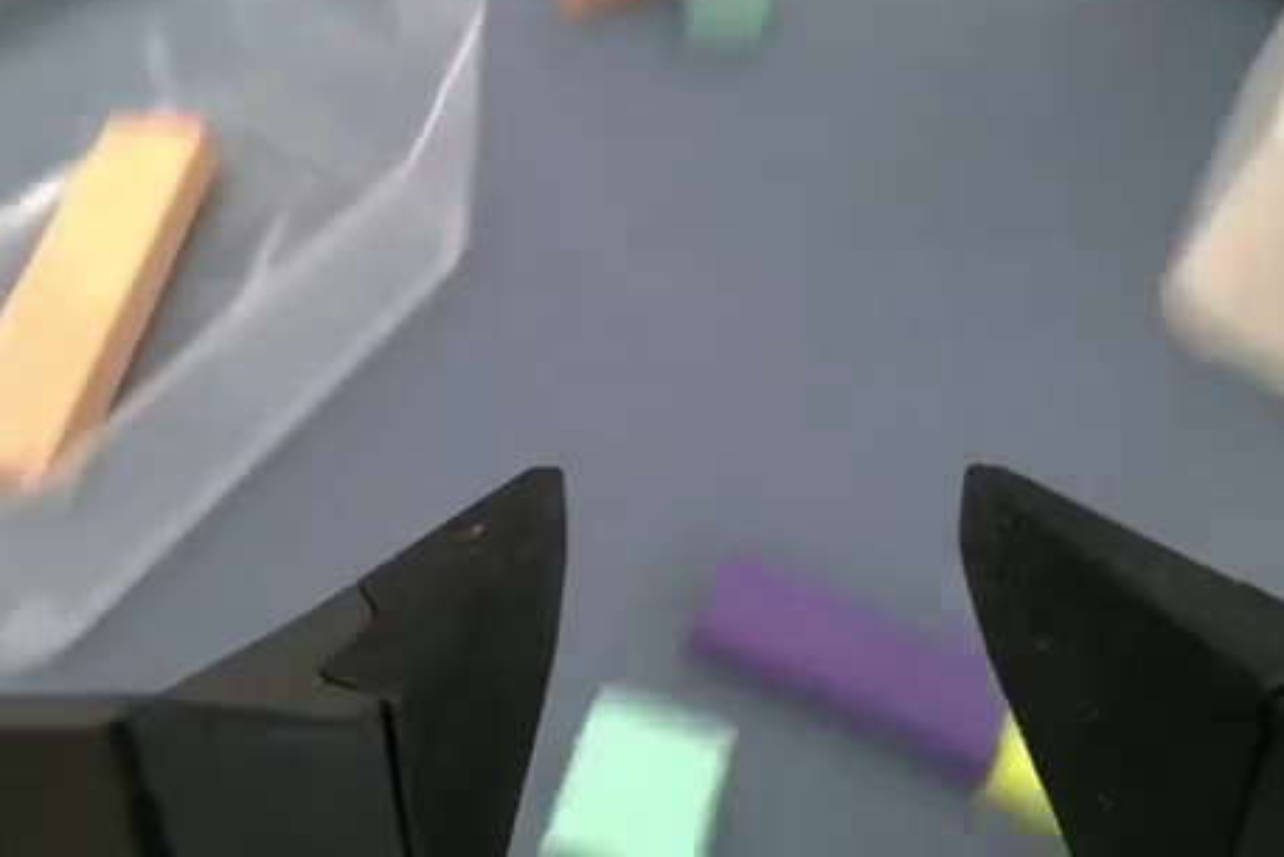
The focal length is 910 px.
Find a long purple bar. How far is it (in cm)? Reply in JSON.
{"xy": [911, 687], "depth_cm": 20.9}
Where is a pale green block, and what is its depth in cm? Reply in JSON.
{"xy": [650, 757], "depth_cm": 19.8}
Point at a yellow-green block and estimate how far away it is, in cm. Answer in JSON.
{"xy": [1012, 788], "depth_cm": 20.5}
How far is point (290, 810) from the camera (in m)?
0.047
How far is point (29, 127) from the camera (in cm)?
29.0
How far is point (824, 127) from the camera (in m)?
0.330
